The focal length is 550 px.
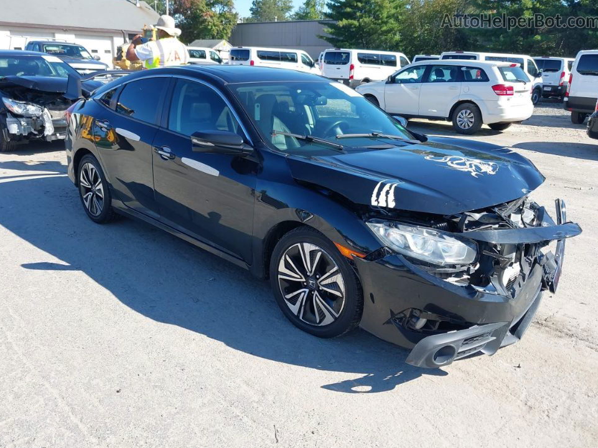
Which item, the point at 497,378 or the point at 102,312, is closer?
the point at 497,378

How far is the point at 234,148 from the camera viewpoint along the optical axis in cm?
394

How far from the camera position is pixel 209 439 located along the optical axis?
281cm

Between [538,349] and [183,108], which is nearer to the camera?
[538,349]

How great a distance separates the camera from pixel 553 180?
8.73m

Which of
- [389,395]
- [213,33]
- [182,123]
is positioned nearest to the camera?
[389,395]

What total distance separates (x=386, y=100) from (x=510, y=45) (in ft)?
75.8

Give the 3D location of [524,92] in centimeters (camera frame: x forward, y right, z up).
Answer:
(1339, 549, 319)

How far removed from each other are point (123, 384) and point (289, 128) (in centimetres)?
218

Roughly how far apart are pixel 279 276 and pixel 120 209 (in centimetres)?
238

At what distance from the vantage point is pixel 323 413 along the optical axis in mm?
3023

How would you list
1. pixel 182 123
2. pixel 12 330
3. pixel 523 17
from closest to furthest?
pixel 12 330 → pixel 182 123 → pixel 523 17

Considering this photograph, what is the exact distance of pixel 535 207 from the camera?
161 inches

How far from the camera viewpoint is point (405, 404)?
10.2 ft

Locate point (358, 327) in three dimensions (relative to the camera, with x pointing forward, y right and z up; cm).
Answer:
(376, 40, -70)

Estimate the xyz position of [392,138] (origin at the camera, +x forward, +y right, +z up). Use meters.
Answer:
(4.63, 0.79, 0.71)

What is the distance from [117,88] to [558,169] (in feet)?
24.7

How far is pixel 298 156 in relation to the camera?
3906 millimetres

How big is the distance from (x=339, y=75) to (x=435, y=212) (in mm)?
21553

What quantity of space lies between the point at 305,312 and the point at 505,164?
1.80 meters

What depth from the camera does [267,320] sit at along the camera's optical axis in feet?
13.2

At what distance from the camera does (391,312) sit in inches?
128

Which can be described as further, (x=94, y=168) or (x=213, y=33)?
(x=213, y=33)
